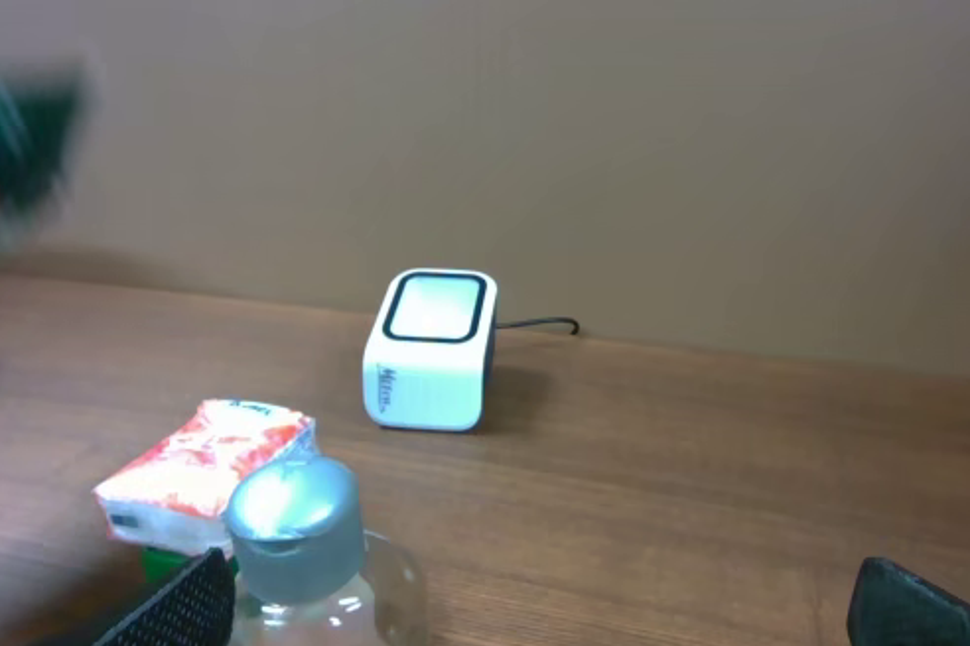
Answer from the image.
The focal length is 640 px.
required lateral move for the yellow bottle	Left.
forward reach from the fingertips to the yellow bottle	4.6 centimetres.
